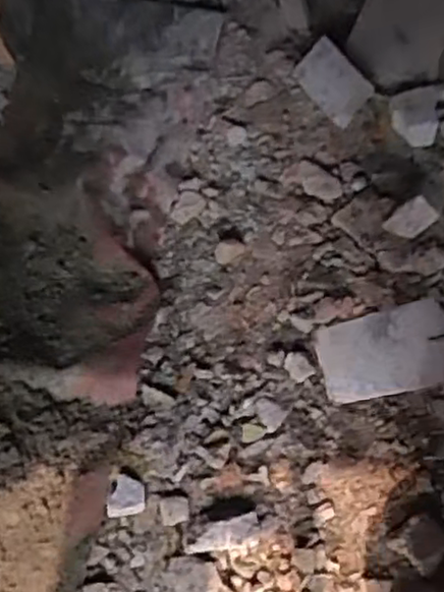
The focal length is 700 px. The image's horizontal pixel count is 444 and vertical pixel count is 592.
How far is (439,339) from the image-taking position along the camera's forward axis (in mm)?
712

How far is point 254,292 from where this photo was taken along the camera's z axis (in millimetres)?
1647

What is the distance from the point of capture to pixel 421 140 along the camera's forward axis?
173.5 cm

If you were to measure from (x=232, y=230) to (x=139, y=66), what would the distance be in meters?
0.586

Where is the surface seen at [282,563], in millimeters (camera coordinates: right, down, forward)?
(115, 502, 1287)

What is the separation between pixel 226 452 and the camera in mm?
1400

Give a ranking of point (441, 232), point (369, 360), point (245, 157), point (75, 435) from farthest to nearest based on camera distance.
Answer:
point (245, 157) → point (441, 232) → point (75, 435) → point (369, 360)

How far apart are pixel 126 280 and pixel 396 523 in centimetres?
81.1

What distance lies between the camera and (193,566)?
4.252 feet

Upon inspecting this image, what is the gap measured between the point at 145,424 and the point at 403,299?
64.2 centimetres

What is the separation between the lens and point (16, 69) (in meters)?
1.938

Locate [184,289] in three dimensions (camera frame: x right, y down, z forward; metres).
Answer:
(-0.087, -0.015, 1.673)

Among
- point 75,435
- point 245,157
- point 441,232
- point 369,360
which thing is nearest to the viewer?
point 369,360

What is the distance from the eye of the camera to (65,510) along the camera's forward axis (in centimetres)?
139.3

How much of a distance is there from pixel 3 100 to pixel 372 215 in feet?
3.413

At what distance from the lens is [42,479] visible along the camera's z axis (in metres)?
1.417

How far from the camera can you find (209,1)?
2.093 meters

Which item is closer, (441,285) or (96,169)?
(441,285)

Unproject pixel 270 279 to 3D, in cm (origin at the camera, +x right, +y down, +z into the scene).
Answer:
(11.7, -4.0, 165.9)

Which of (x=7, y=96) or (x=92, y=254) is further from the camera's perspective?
(x=7, y=96)

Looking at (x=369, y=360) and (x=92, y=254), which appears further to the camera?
(x=92, y=254)

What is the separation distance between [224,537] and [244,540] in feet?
0.150

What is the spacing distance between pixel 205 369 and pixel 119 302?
0.856 ft
